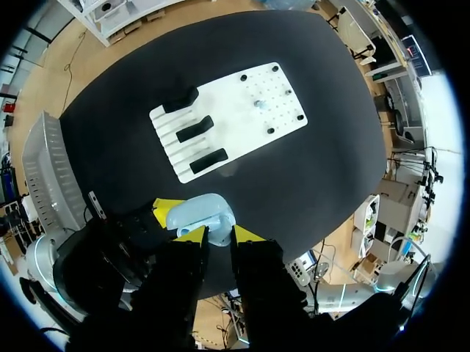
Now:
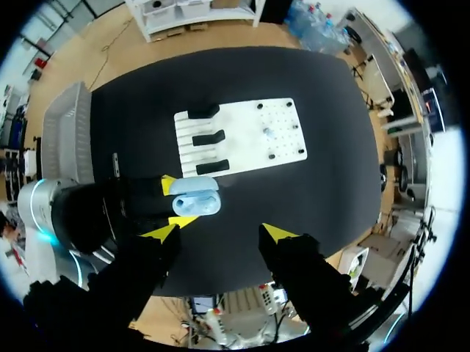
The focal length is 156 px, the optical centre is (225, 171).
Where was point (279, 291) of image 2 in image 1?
[305, 255]
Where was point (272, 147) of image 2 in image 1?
[268, 120]
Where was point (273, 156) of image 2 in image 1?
[272, 130]
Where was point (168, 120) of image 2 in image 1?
[145, 121]
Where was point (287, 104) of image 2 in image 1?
[273, 69]
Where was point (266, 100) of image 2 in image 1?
[248, 69]
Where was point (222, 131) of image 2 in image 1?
[208, 117]
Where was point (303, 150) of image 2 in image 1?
[302, 116]
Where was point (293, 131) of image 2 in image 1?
[287, 97]
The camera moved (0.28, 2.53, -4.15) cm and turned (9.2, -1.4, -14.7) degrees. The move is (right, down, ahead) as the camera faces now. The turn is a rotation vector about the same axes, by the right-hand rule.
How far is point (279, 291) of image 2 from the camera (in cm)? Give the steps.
In image 1: (305, 255)
Lens distortion: too large to triangulate
Estimated depth ≈ 73.4 cm
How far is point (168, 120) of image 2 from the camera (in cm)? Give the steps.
In image 1: (145, 121)
Lens distortion: too large to triangulate
Estimated depth ≈ 32.6 cm
